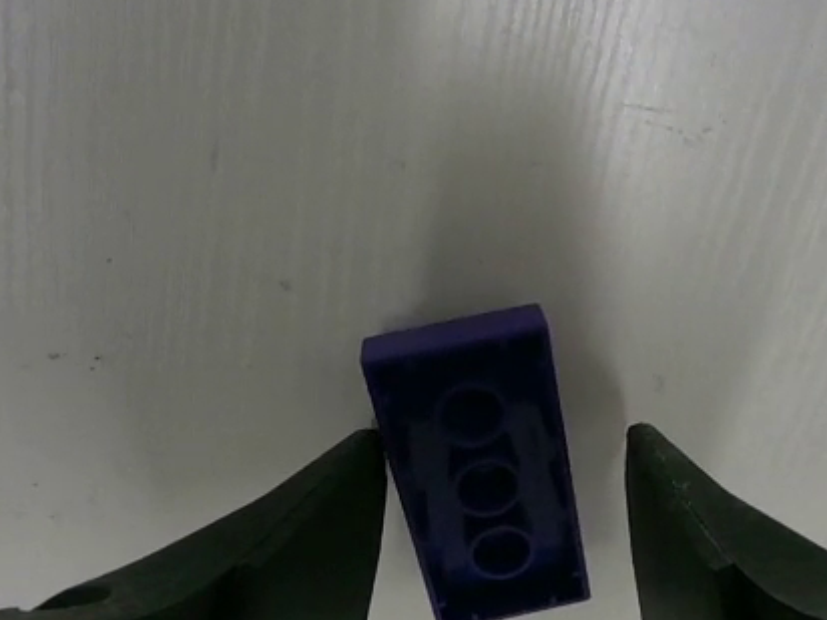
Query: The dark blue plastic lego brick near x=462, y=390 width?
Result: 3 centimetres
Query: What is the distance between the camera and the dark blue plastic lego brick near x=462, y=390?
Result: 13 centimetres
